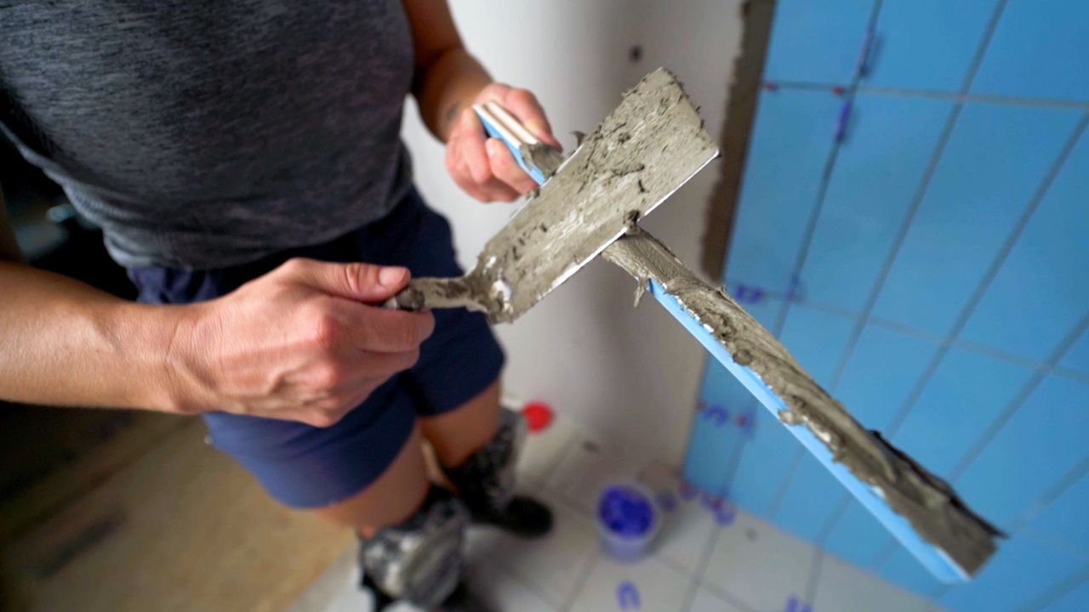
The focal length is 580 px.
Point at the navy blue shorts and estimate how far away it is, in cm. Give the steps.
Location: (390, 406)
Opposite edges: (240, 461), (458, 269)
Size in the image = sqrt((458 - 240)^2 + (461 - 269)^2) = 290 px
Actual size: about 38.3 cm
Distance from the camera = focal length * actual size / size in the image = 580 * 38.3 / 290 = 76.6 cm
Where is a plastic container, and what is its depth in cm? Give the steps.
Location: (627, 519)
Opposite edges: (625, 480), (630, 560)
Size in the image = sqrt((630 - 625)^2 + (560 - 480)^2) = 80 px
Actual size: about 15.9 cm
Distance from the camera = focal length * actual size / size in the image = 580 * 15.9 / 80 = 115.3 cm
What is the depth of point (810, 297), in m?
0.81
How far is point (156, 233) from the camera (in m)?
0.65
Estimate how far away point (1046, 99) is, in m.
0.58
